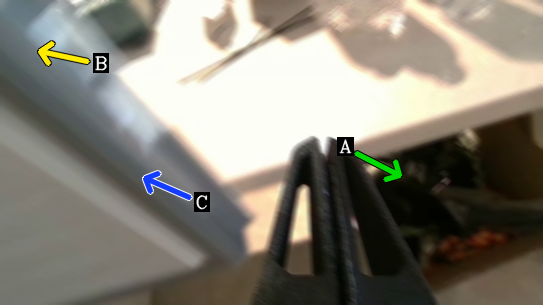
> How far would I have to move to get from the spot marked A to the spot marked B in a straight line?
roughly 1198 millimetres
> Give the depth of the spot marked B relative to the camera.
roughly 275 millimetres
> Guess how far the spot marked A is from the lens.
roughly 1320 millimetres
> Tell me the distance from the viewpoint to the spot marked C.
roughly 365 millimetres
